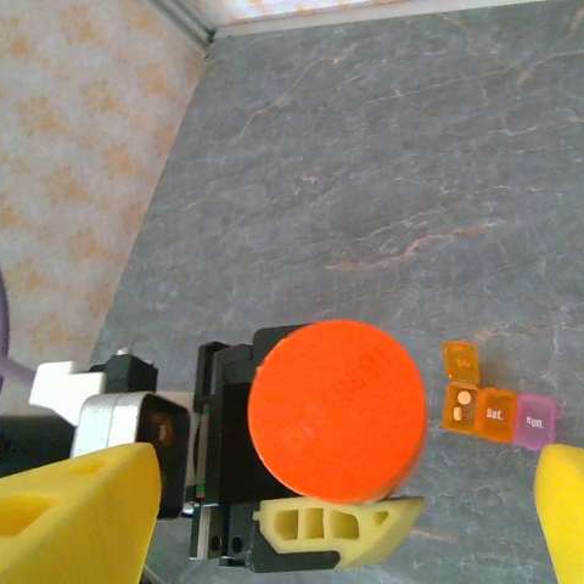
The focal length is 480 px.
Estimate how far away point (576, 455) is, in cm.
8.4
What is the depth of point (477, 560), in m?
0.372
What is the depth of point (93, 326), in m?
0.770
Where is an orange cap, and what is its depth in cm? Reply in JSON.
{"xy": [337, 414], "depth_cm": 13.1}
